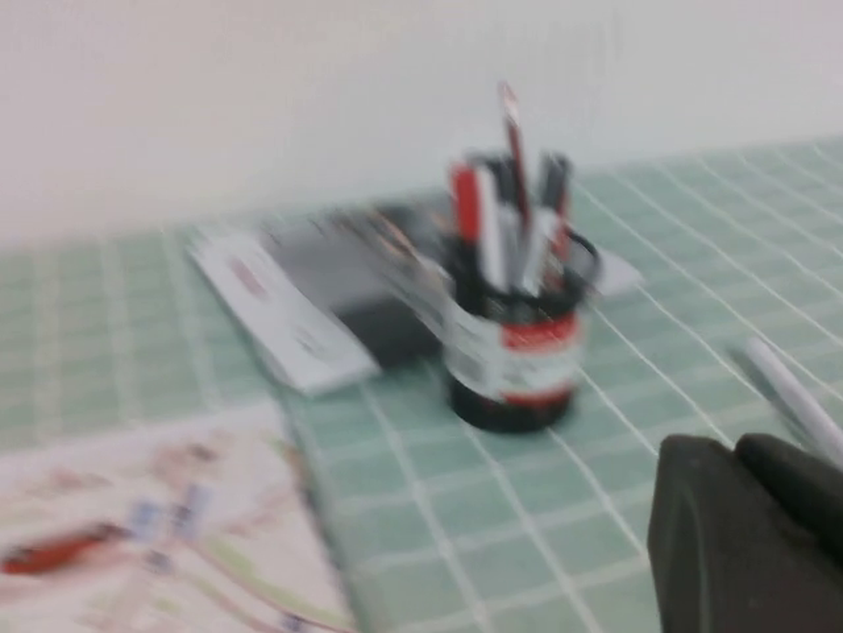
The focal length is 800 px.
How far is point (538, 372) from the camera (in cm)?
46.7
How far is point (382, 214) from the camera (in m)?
0.72
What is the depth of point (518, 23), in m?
0.67
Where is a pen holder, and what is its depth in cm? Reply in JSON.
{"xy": [514, 343], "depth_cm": 45.4}
